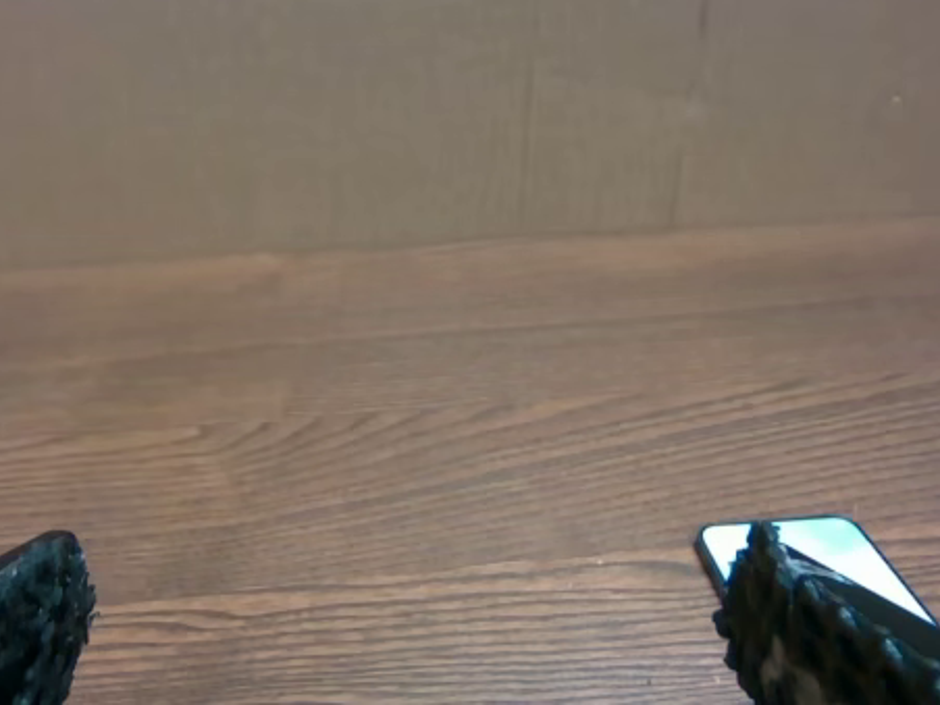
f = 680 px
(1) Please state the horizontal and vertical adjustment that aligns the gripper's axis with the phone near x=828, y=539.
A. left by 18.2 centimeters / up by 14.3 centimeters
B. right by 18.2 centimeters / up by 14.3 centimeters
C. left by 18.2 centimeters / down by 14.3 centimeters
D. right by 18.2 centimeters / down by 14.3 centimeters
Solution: D.
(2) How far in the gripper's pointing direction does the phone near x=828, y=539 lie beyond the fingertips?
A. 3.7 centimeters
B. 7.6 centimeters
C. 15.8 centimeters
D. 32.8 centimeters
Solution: C.
